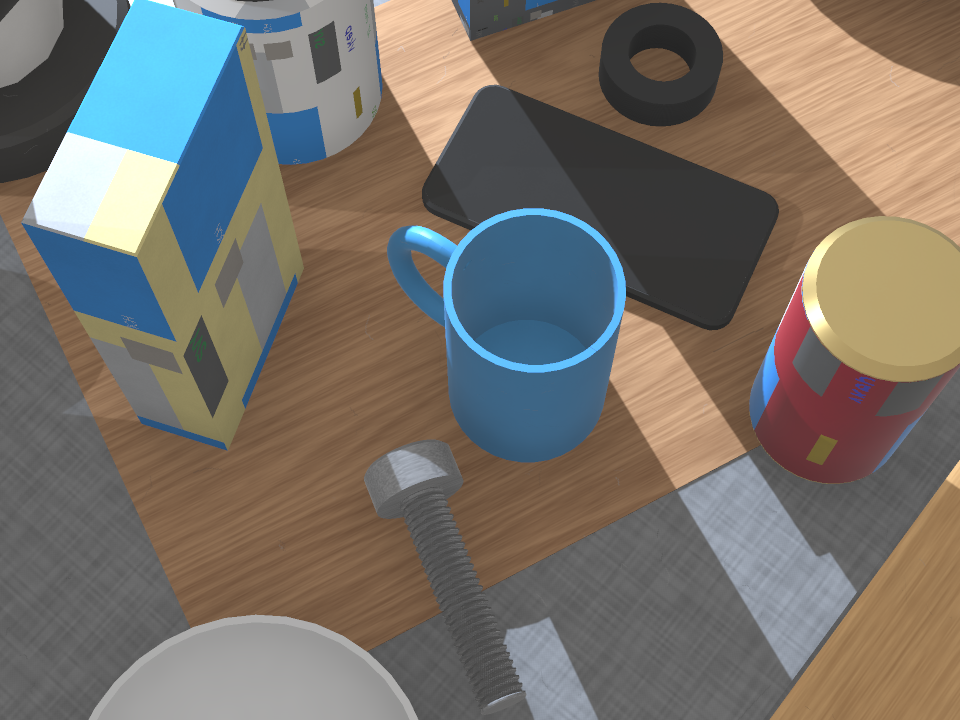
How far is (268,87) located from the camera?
2.030ft

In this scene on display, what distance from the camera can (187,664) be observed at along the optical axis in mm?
572

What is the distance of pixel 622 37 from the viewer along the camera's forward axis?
689mm

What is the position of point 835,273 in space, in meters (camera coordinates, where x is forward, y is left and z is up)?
(0.525, -0.128, 0.031)

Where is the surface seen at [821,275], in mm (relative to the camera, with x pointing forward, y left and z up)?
(524, -123, 30)

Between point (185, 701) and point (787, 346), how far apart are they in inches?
10.72

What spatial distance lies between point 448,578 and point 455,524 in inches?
1.00

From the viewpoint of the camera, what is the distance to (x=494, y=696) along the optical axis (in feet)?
1.838

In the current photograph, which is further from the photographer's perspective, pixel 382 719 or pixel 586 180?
pixel 586 180

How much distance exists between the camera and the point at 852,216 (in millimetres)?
673

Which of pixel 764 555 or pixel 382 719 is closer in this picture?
pixel 382 719

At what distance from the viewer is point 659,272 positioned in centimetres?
65.2

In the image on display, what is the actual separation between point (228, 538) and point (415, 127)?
0.215m

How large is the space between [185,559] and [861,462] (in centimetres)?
28.1

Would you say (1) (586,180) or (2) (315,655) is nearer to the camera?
(2) (315,655)

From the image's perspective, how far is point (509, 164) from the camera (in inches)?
26.54

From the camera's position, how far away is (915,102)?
697mm
